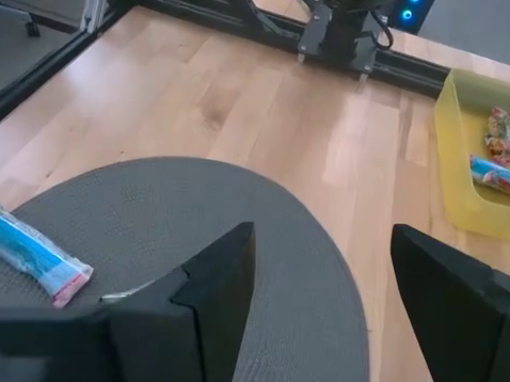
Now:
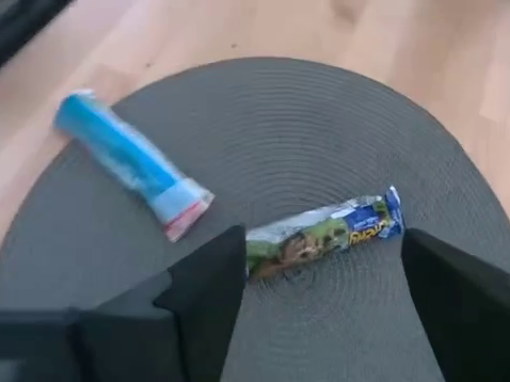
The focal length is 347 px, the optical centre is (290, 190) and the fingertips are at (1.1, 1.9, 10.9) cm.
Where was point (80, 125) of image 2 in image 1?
out of view
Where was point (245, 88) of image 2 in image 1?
[128, 183]
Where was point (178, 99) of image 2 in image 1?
[70, 198]
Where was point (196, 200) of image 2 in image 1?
[78, 273]
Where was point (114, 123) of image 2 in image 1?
[11, 222]
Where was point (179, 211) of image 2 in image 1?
[63, 284]
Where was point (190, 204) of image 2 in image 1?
[72, 277]
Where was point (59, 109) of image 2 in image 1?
out of view
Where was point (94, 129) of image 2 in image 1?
out of view
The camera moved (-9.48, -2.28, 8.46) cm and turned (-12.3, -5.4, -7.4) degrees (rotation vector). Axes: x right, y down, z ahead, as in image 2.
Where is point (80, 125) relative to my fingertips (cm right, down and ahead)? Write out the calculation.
Same point in image 1: out of view, so can't triangulate
Depth by eye ≈ 23.7 cm
Right of the camera ≈ -14.5 cm
Down from the camera ≈ -4.5 cm
From the fingertips = (right, down, depth) − fingertips = (-14.5, -4.5, 23.7) − (1.1, 1.9, 10.9) = (-15.6, -6.4, 12.8) cm
Between the fingers? no
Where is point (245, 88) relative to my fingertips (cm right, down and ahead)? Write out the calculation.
Same point in image 1: (128, 183)
Lens distortion: small
Without the rotation = (128, 183) rotated by (12.3, 5.4, 7.4) degrees = (169, 90)
Disparity in x = 169 − 245 = -76 px
Pixels from centre = 169 − 290 = -121 px
Depth = (focal length × move right − pixels from centre × move ahead) / disparity = (347 × (-9.48) − (-121) × 8.46) / (-76) = (-3289.56 − (-1023.66)) / (-76) = -2265.9 / (-76) = 29.8 cm
Right of the camera = (x − centre x) × depth / focal length = (245 − 290) × 29.8 / 347 = -3.9 cm
Down from the camera = (y − centre y) × depth / focal length = (88 − 190) × 29.8 / 347 = -8.8 cm
From the fingertips = (right, down, depth) − fingertips = (-3.9, -8.8, 29.8) − (1.1, 1.9, 10.9) = (-5.0, -10.7, 18.9) cm
Between the fingers? no
